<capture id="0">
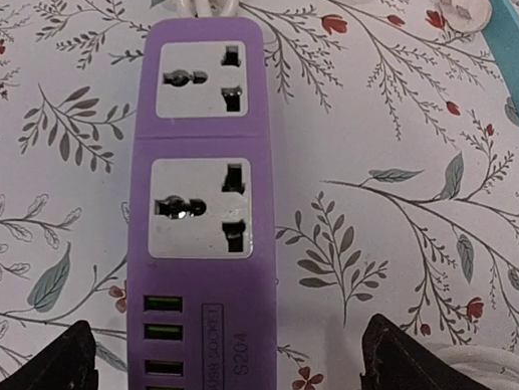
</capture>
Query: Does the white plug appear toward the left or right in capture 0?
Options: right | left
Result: right
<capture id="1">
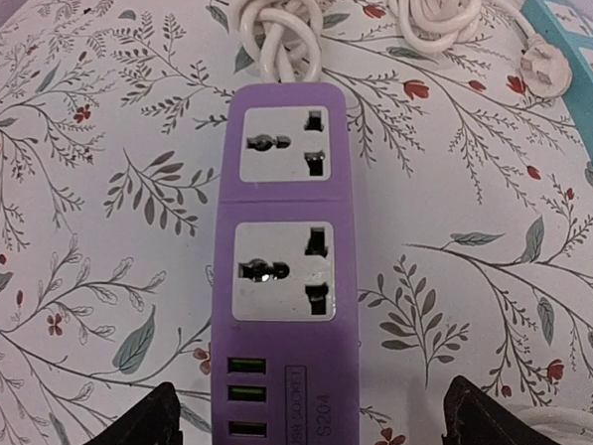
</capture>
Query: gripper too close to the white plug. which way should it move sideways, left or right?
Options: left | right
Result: left
